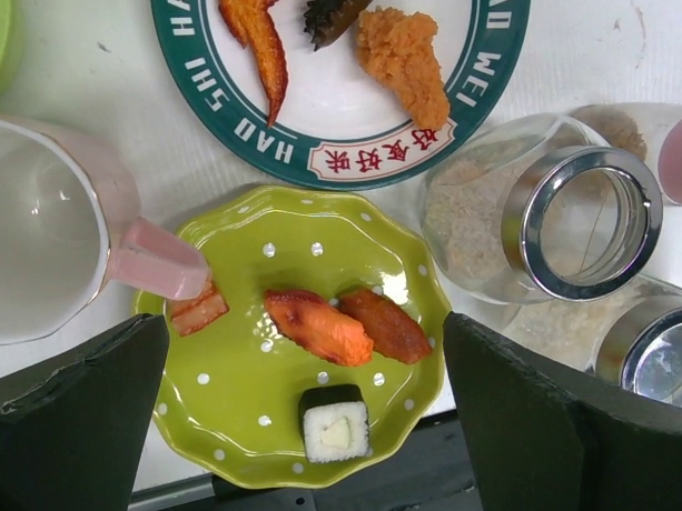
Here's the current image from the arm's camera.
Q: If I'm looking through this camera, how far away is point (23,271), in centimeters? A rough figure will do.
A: 21
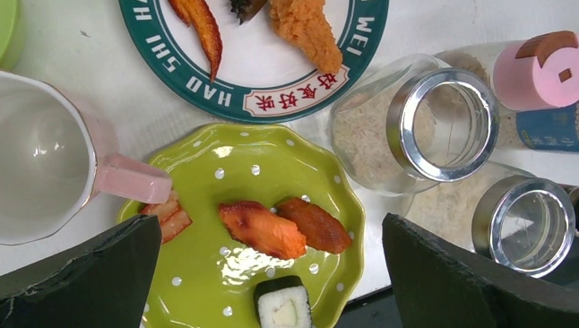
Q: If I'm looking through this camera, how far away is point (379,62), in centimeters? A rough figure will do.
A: 33
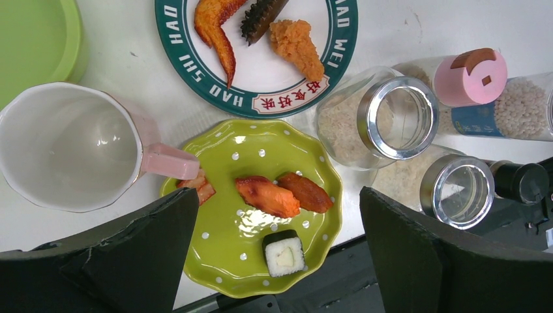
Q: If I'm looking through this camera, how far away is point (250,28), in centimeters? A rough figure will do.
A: 27
